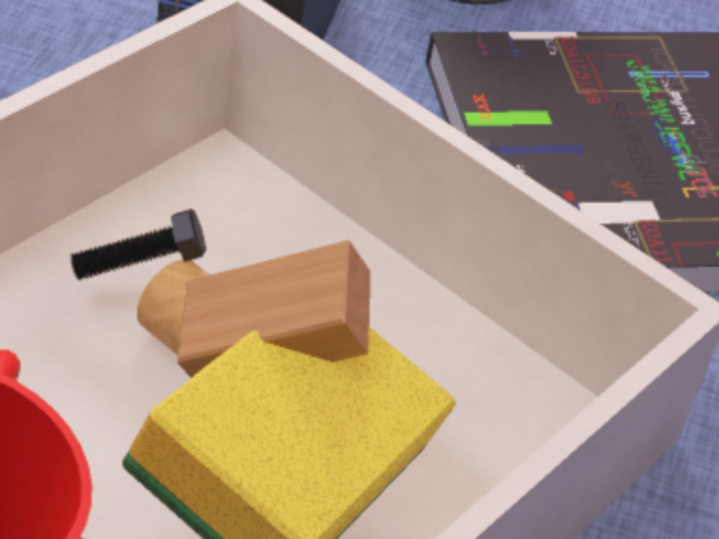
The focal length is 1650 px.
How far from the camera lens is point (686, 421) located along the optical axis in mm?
672

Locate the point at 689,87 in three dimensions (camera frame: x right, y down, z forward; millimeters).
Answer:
(162, -89, 805)

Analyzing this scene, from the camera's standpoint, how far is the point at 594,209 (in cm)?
72.9

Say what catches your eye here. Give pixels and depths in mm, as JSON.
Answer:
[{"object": "sponge", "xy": [284, 449], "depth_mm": 540}, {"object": "bolt", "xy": [143, 246], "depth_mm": 648}]

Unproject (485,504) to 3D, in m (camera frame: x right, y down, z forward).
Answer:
(0.040, 0.075, 0.532)

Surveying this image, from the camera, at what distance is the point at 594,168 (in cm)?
75.0

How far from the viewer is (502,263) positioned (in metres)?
0.674

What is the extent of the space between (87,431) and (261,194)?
6.11 inches

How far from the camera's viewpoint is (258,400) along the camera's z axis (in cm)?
55.0

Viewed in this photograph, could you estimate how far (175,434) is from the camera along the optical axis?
525mm

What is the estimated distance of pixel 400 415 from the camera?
1.891 feet

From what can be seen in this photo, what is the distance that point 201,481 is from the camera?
1.727ft
